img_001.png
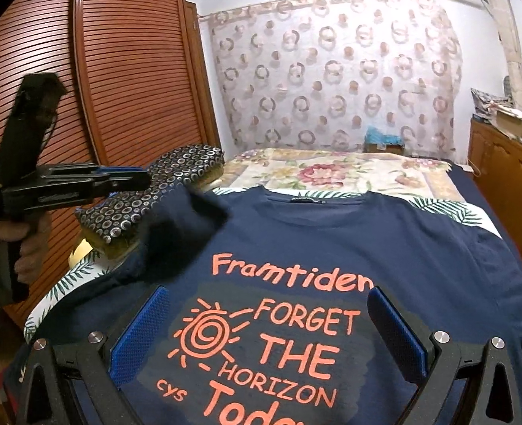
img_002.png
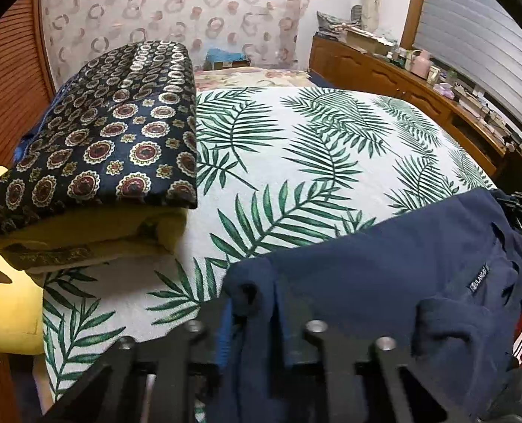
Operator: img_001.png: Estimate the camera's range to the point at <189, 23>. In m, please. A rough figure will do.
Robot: approx. 1.09 m
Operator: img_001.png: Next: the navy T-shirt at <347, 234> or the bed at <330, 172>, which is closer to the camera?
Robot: the navy T-shirt
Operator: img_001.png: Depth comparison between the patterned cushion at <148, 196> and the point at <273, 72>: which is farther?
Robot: the point at <273, 72>
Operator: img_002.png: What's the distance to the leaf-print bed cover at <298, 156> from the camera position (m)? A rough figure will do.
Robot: approx. 0.21 m
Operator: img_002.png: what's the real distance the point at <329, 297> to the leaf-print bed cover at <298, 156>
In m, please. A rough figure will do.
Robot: approx. 0.13 m
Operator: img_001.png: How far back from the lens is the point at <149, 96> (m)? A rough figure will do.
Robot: approx. 0.99 m
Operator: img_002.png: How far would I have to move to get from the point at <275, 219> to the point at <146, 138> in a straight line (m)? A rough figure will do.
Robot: approx. 0.10 m
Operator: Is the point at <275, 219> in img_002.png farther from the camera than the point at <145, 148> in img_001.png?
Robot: no
